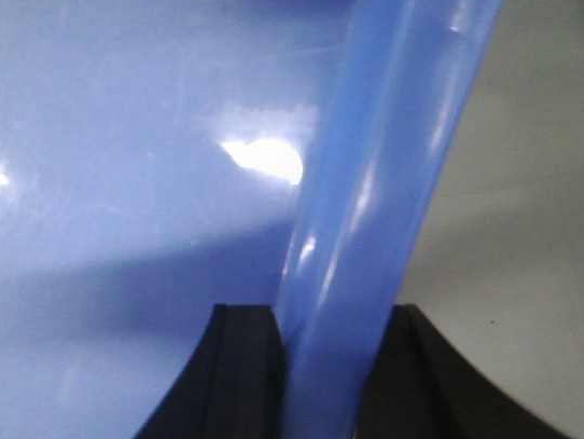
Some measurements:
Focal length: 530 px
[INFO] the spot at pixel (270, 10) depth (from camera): 0.133 m
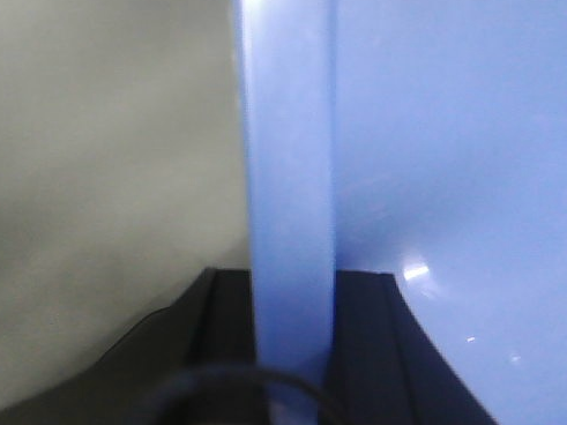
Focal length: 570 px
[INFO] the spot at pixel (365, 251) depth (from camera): 0.185 m
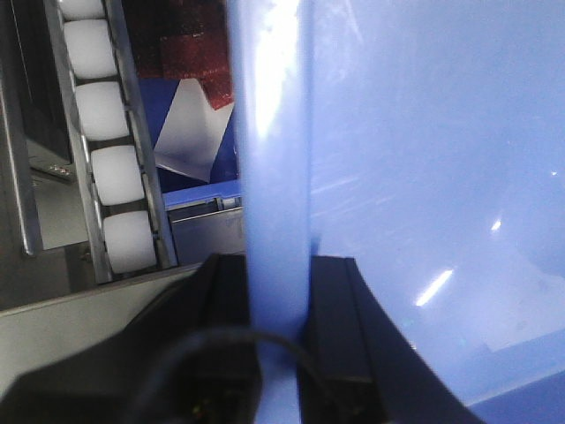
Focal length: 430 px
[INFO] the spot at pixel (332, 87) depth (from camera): 0.139 m
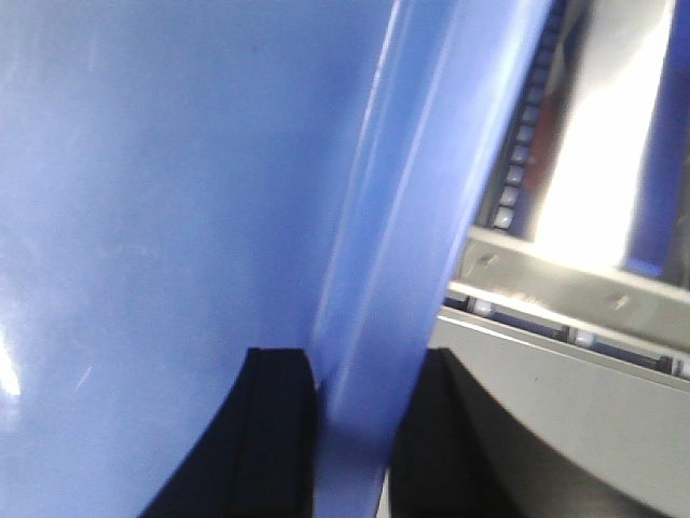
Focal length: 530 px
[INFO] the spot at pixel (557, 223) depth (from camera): 0.243 m
